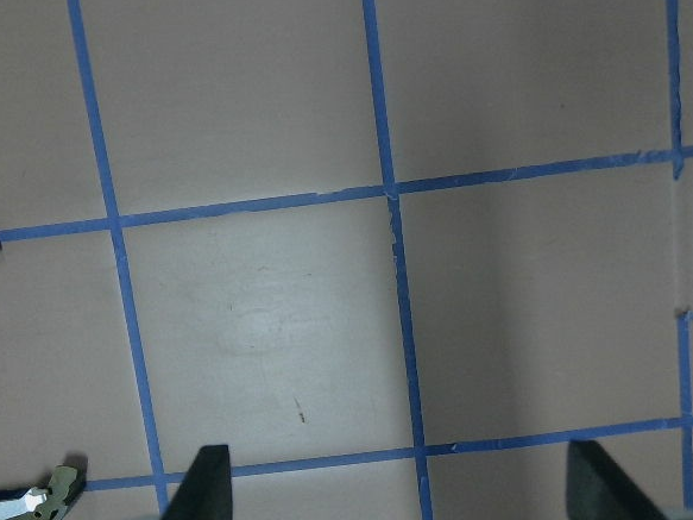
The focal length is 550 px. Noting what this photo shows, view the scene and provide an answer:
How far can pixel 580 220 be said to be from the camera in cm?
46.8

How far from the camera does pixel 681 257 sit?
471 millimetres

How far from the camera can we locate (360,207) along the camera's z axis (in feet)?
1.541

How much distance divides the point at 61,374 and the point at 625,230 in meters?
0.513

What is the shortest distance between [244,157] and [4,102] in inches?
8.08

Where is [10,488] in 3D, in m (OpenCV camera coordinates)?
(-0.314, 0.213, 0.518)

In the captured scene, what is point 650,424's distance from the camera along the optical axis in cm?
49.5

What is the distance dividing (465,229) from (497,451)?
0.680 ft

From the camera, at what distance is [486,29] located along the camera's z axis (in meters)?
0.444

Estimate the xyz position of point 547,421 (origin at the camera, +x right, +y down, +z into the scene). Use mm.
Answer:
(182, 147, 497)

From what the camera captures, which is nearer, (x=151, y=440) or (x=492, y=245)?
(x=492, y=245)

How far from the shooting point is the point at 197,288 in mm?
484

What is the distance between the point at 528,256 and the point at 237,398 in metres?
0.287

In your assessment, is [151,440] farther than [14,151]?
Yes

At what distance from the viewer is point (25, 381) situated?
0.500m

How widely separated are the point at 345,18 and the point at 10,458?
1.624ft

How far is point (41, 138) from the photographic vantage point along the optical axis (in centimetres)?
46.5

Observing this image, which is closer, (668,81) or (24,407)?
(668,81)

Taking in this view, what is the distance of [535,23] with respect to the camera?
1.451 feet

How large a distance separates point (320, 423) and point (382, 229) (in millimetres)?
185

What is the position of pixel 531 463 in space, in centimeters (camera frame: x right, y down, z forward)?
(17.0, 18.6, 50.4)
